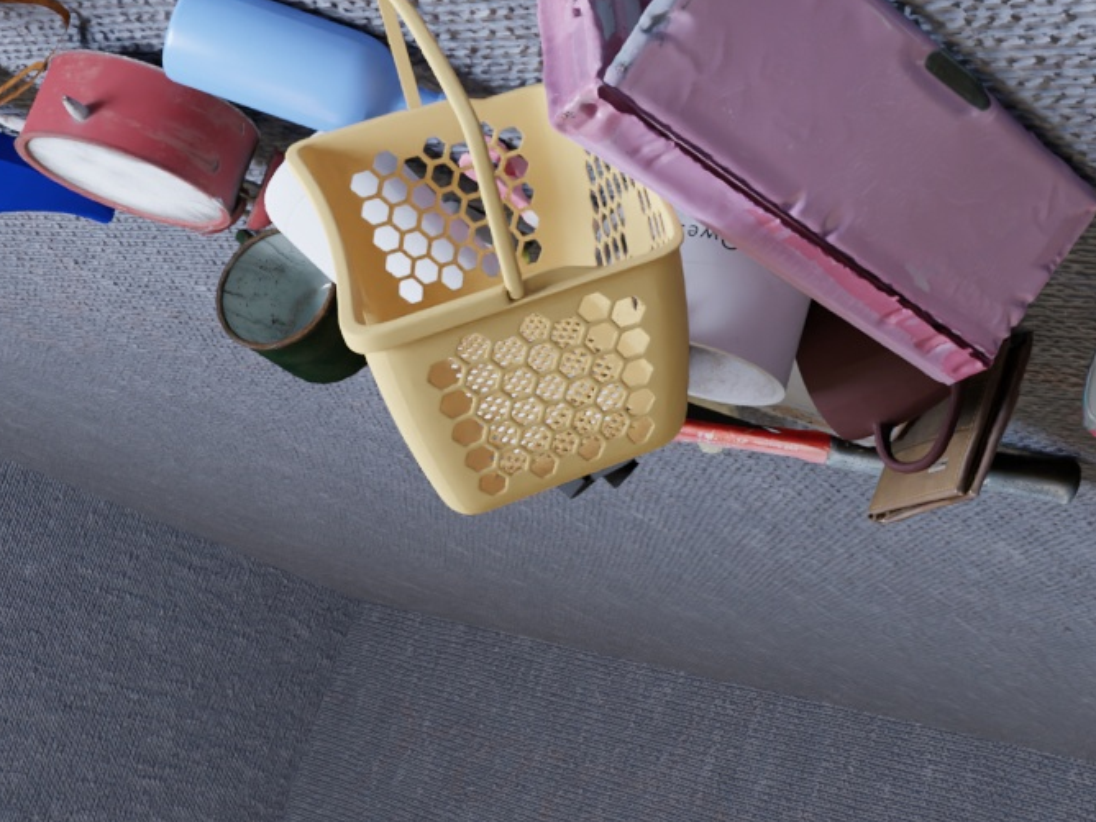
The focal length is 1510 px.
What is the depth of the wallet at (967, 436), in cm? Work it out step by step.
Edges: (1030, 331), (870, 518)
Real size parallel to the image plane ≈ 13.5 cm
Size in pixels = √((1030 − 870)² + (518 − 331)²) = 246 px
Depth = focal length × real size / size in pixels = 1510 × 13.5 / 246 = 82.9 cm
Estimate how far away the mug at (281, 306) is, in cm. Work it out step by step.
Edges: (231, 256), (355, 373)
Real size parallel to the image plane ≈ 11.2 cm
Size in pixels = √((355 − 231)² + (373 − 256)²) = 170 px
Depth = focal length × real size / size in pixels = 1510 × 11.2 / 170 = 99.5 cm
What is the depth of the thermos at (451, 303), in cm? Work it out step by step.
Edges: (439, 105), (569, 482)
Real size parallel to the image plane ≈ 19.9 cm
Size in pixels = √((569 − 439)² + (482 − 105)²) = 399 px
Depth = focal length × real size / size in pixels = 1510 × 19.9 / 399 = 75.3 cm
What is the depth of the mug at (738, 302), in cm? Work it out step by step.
Edges: (704, 226), (706, 402)
Real size parallel to the image plane ≈ 8.2 cm
Size in pixels = √((706 − 704)² + (402 − 226)²) = 176 px
Depth = focal length × real size / size in pixels = 1510 × 8.2 / 176 = 70.4 cm
